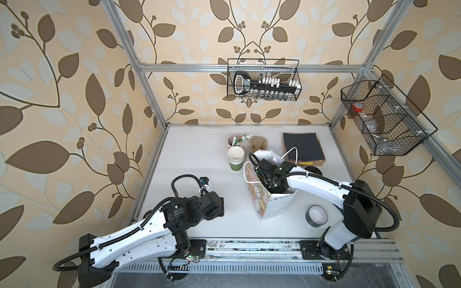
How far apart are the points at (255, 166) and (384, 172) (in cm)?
64.5
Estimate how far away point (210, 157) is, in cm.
106.3
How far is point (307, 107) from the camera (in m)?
1.139
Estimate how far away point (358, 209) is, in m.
0.433
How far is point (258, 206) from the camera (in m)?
0.780
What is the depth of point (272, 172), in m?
0.666
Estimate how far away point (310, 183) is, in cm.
53.1
